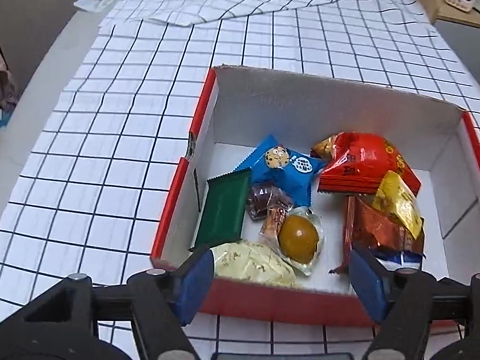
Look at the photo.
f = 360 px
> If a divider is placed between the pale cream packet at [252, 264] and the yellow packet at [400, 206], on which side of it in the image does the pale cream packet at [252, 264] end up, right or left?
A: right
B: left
B
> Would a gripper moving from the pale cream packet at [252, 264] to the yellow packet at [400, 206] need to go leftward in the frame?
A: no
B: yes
A
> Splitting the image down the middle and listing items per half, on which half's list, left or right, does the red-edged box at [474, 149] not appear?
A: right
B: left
B
